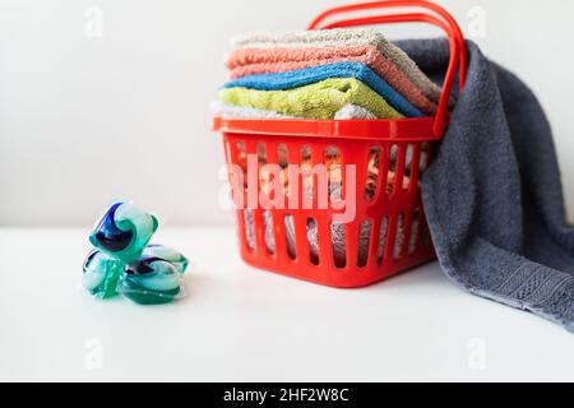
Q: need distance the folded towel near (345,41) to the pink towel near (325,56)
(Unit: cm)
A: The distance is about 1.8 cm.
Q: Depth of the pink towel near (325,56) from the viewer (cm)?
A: Around 63.4 cm.
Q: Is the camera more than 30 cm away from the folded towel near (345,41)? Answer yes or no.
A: Yes.
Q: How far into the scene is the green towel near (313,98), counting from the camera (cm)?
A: It's 62.1 cm away.
